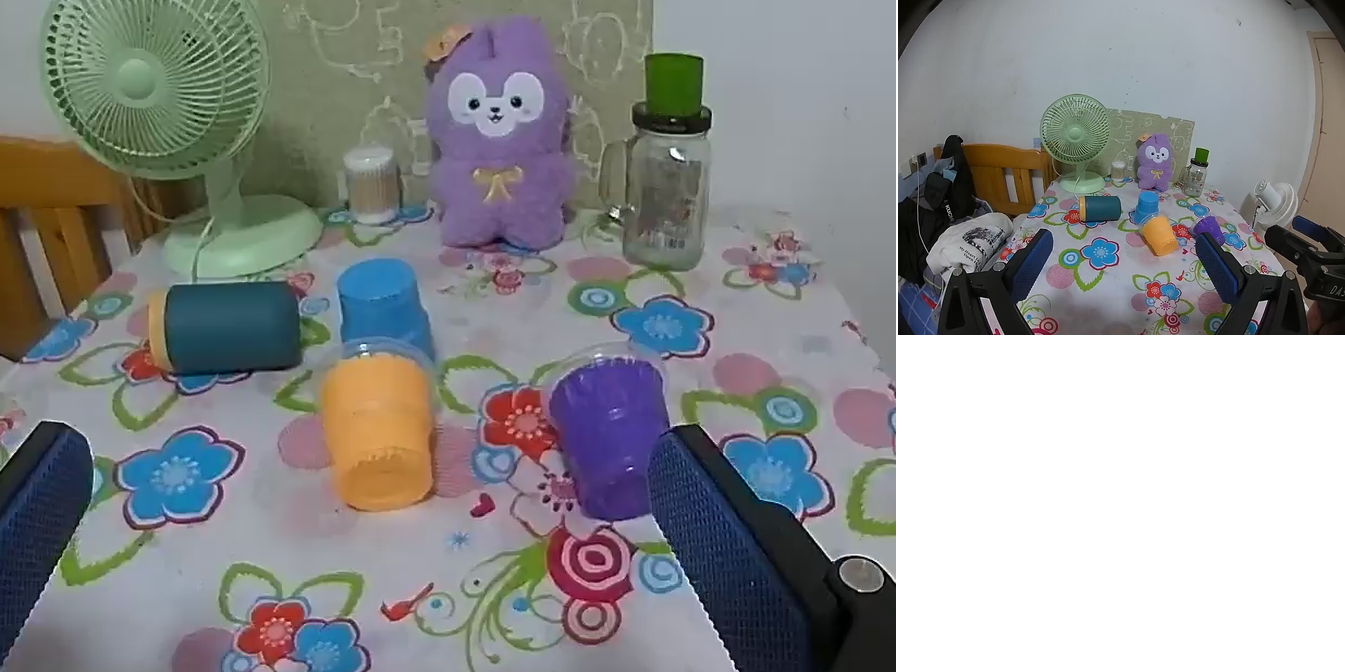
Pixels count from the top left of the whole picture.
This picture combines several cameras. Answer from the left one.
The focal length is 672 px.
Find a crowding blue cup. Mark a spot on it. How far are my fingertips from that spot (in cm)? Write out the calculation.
Where the fingertips would meet: pixel (374, 423), depth: about 12.9 cm
Crowding blue cup: pixel (382, 305), depth: about 42.5 cm
Forward = object depth - fingertip depth = 42.5 - 12.9 = 29.6 cm
Right of the fingertips: about 0.8 cm
Down from the fingertips: about 0.6 cm
Straight-line distance = sqrt(forward^2 + right^2 + down^2) = sqrt(29.6^2 + 0.8^2 + 0.6^2) = 29.6 cm
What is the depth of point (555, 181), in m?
0.608
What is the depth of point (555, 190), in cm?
60.9
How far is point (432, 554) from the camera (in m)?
0.325
